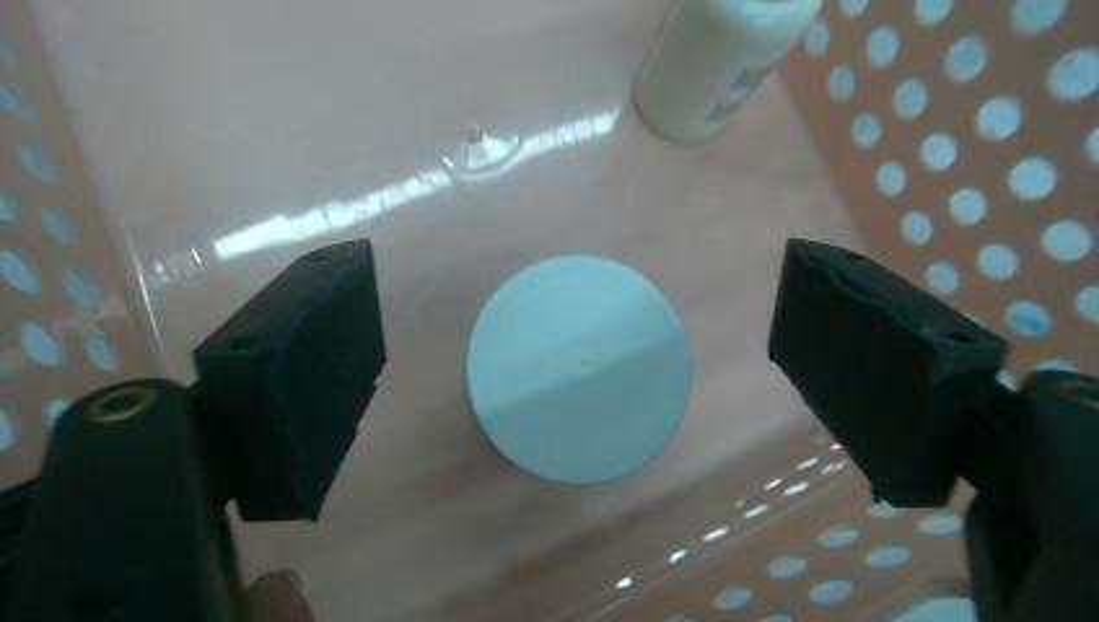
How far into the scene is the small white round jar at pixel (579,366), counting from the camera? Reply in plain English.
Roughly 9.9 cm.

Do you know how wide the small white round jar at pixel (579,366) is? Reply in plain English.
Roughly 4.0 cm.

Give me the depth of the little white dropper bottle at pixel (721,66). Reply in plain English.
The depth is 13.4 cm.

